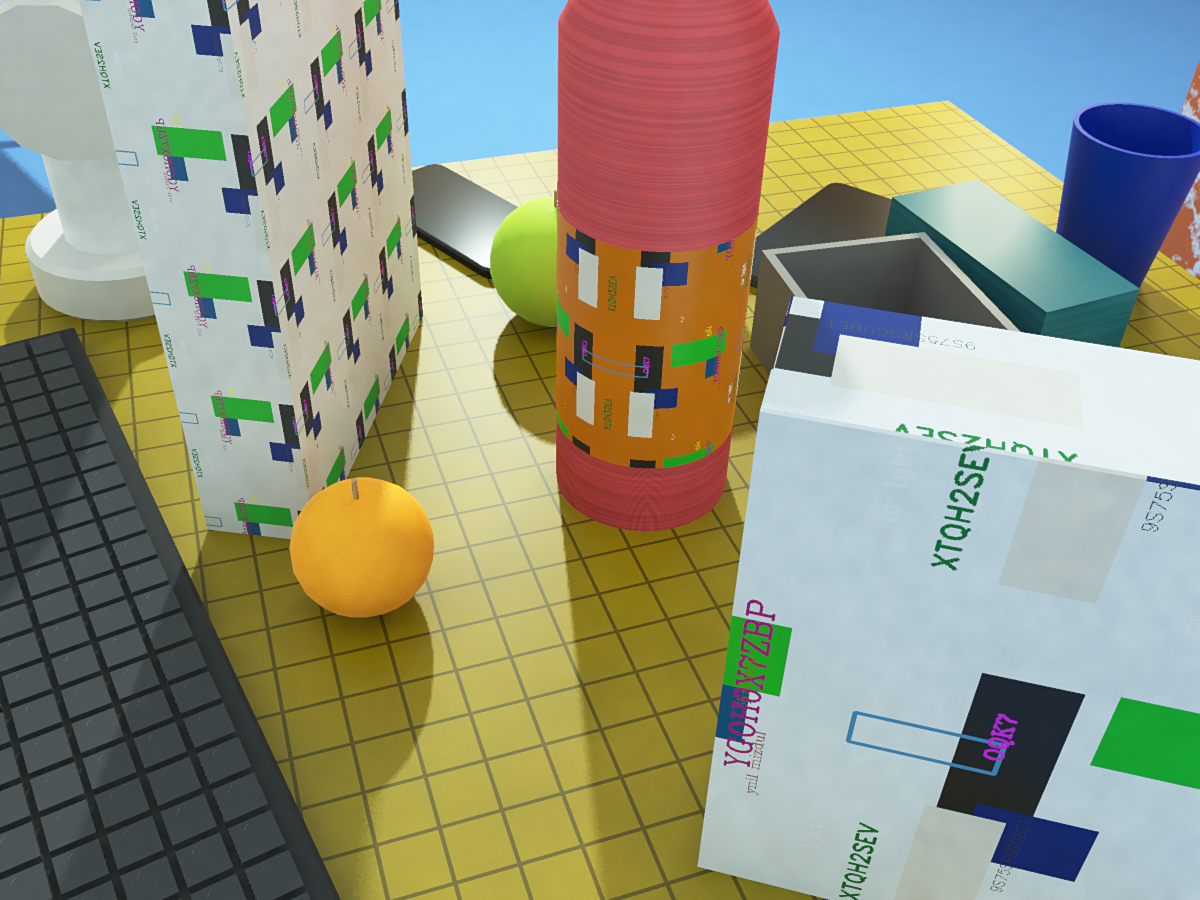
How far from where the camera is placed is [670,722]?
49.7cm

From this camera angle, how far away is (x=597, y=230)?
1.620ft

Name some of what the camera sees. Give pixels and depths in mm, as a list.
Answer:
- cup (1125, 185): 712 mm

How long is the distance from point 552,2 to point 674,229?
9.075ft

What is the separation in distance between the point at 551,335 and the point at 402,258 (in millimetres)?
102

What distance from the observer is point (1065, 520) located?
1.009ft

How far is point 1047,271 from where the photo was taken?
0.656 metres

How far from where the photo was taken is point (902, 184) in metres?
0.890

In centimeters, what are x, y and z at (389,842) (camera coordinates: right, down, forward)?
(-7.9, 14.7, 45.0)

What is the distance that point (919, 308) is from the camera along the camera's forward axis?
2.314 ft

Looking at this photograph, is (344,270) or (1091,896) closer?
(1091,896)

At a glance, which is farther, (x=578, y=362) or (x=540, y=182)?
(x=540, y=182)

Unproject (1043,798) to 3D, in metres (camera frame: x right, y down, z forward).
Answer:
(0.138, 0.108, 0.373)

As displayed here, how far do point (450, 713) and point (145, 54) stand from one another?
27.9 cm

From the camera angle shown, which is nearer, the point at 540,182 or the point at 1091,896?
the point at 1091,896

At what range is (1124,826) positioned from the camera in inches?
14.61

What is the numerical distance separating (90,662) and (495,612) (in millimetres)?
170

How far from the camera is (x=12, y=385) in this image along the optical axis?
0.638 m
